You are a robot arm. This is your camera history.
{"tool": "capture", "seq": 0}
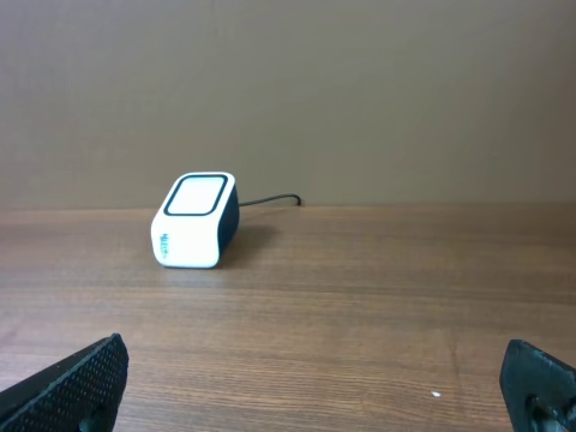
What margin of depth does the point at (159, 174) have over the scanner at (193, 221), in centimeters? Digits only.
19.2

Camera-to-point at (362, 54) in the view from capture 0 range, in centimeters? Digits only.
53.0

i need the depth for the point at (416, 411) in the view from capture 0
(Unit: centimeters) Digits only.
28.0

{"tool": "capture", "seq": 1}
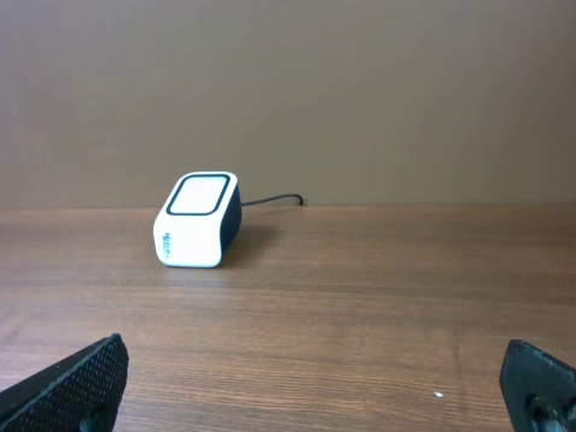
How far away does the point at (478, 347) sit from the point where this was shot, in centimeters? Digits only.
32.8

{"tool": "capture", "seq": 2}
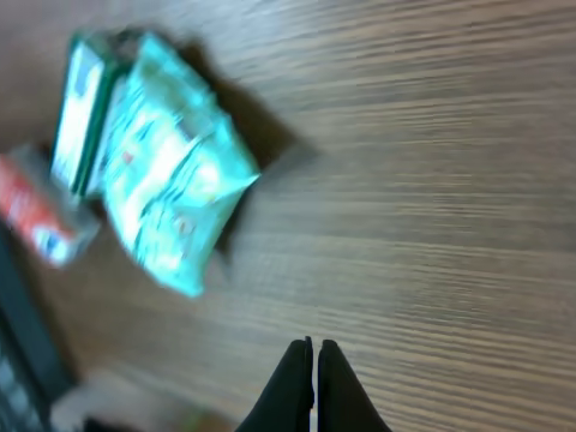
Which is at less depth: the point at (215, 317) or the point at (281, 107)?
point at (281, 107)

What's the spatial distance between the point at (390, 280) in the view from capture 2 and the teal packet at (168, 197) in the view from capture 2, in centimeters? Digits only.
11.8

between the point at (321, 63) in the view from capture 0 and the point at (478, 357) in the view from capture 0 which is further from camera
point at (321, 63) in the view from capture 0

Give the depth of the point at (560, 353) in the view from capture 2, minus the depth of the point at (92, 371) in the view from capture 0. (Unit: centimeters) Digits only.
8.5

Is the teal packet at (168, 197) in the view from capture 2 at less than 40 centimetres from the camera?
yep

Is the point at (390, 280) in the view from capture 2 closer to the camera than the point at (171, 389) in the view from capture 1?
yep

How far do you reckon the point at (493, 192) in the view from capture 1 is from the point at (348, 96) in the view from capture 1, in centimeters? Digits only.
26.8

